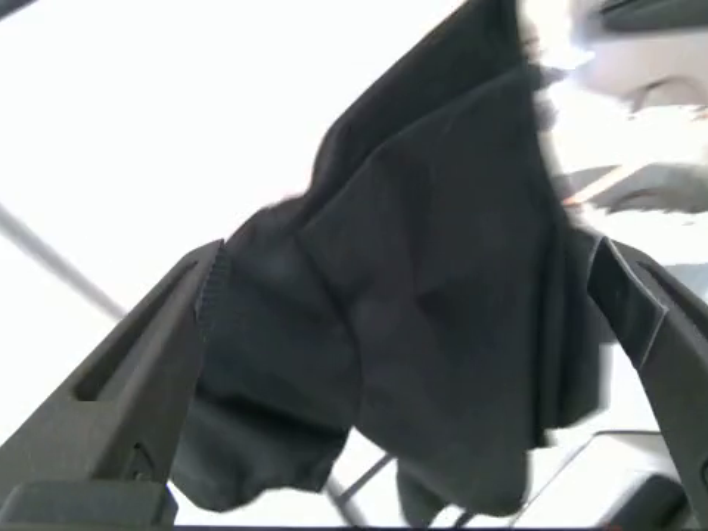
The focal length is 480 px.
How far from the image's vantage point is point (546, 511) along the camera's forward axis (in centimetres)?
79.7

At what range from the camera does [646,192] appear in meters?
1.137

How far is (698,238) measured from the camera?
0.836m

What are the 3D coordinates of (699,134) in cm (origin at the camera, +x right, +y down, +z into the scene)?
(71.7, -27.1, 95.9)

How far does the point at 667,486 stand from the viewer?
76.5 centimetres

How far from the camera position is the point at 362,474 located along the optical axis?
1.179 meters

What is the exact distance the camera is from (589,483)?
0.805m

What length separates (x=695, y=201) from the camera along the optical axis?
103.1 centimetres

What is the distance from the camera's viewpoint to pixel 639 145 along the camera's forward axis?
3.485ft

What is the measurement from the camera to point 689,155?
100.3 cm
